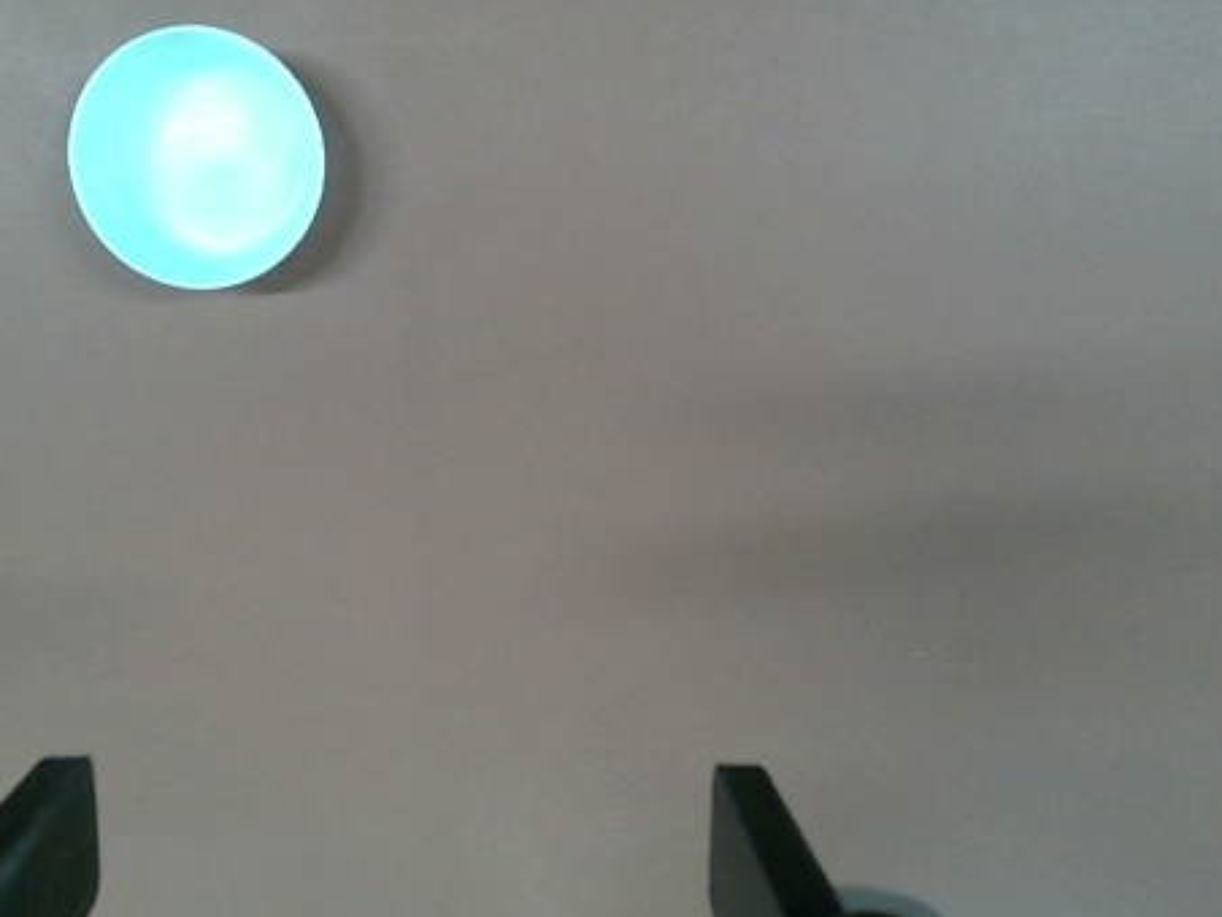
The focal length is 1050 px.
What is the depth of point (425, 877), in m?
0.603
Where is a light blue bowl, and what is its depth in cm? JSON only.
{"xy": [196, 147], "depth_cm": 52.4}
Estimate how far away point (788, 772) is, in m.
0.587
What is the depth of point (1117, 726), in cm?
58.1
